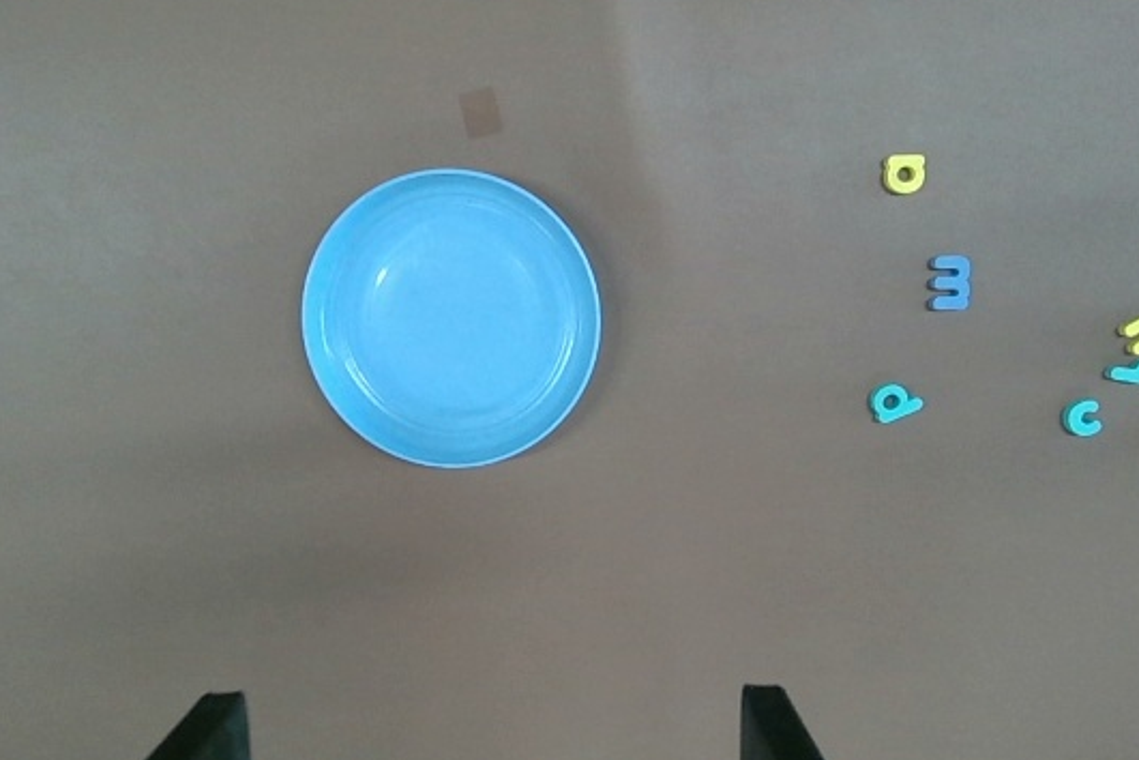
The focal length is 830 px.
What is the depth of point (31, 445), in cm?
59.2
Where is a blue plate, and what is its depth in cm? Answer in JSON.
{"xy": [451, 310], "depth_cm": 56.8}
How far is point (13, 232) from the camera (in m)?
0.568
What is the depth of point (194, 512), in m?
0.598
